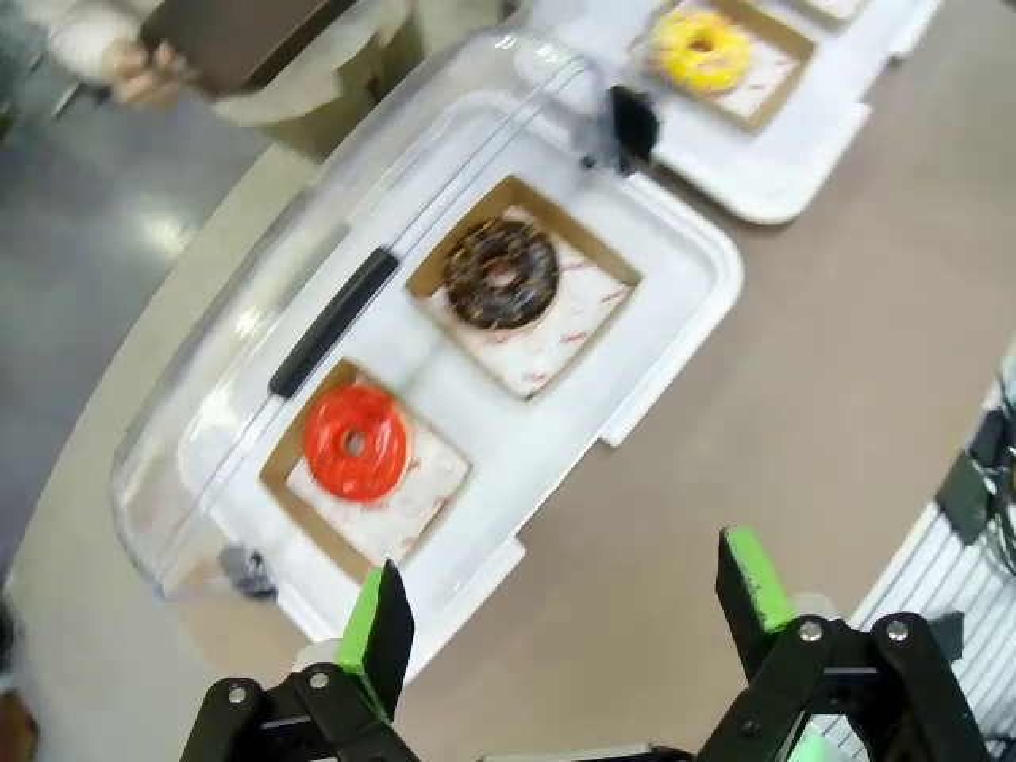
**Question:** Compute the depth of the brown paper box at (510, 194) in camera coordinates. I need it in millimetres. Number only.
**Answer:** 450

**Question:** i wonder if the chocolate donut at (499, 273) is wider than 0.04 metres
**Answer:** Yes.

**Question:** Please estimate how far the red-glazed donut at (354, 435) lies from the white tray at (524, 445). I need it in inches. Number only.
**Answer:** 5.2

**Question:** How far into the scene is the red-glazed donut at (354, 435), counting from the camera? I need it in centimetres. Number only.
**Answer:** 43.5

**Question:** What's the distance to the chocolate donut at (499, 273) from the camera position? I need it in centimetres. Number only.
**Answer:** 44.0

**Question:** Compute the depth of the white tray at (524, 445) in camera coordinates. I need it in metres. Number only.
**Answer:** 0.440

